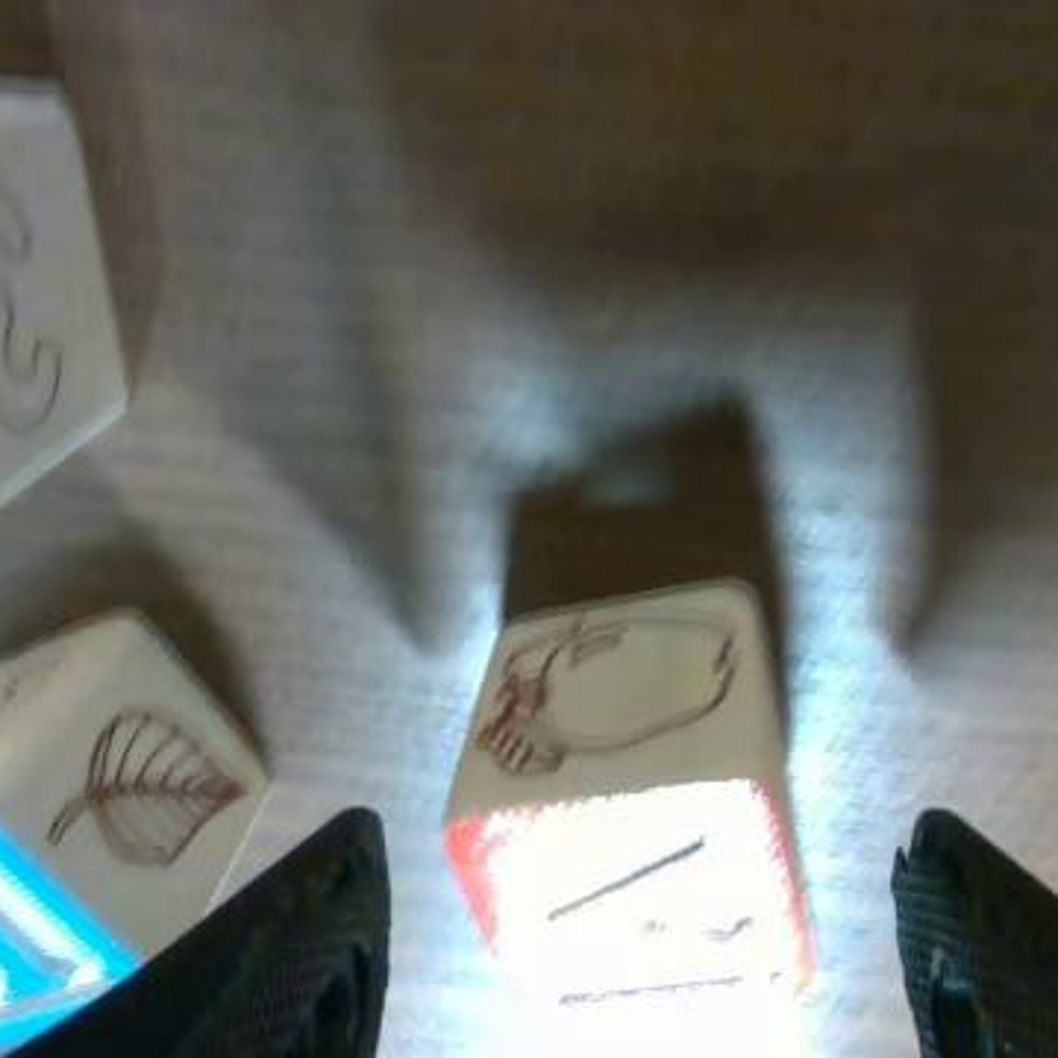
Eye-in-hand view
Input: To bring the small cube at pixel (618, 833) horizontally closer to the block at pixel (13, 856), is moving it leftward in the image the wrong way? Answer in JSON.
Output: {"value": "no"}
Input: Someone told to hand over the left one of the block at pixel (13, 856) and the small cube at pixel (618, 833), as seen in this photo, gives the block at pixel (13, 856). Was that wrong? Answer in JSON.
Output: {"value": "no"}
